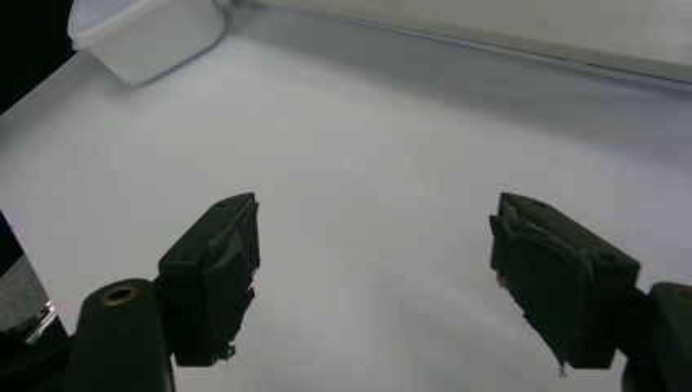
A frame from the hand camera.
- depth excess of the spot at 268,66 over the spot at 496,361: 15.0 centimeters
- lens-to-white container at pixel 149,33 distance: 31.3 centimeters
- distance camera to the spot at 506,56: 22.2 centimeters
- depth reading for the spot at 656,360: 6.1 centimeters
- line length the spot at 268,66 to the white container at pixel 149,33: 11.7 centimeters
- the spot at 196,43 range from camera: 33.4 centimeters
